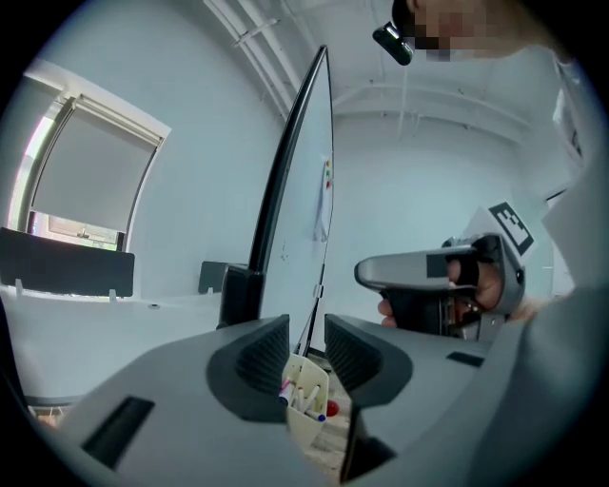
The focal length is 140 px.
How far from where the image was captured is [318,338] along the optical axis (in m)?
1.552

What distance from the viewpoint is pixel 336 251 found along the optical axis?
1648mm

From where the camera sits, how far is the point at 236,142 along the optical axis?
1045mm

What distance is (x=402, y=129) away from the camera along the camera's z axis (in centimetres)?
151.3

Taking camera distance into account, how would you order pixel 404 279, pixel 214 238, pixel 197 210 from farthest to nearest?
1. pixel 214 238
2. pixel 197 210
3. pixel 404 279

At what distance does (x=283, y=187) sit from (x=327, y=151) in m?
0.443

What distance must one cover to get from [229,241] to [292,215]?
1098 millimetres

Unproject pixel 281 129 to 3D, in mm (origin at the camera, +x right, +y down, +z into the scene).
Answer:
(-321, -1526, 1618)

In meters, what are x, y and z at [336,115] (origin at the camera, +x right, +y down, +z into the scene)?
(0.541, -2.223, 1.976)

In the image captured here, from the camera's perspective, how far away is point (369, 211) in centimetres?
157.2

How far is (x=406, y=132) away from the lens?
1.496 meters

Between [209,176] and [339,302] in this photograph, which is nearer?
[209,176]

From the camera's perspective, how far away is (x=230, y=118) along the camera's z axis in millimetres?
925

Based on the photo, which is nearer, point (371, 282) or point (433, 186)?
point (371, 282)

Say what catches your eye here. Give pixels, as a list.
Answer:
- holder (306, 406)

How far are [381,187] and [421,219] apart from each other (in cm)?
59.2

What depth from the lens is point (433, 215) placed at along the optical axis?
128.3 cm

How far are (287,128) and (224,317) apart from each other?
0.221 m
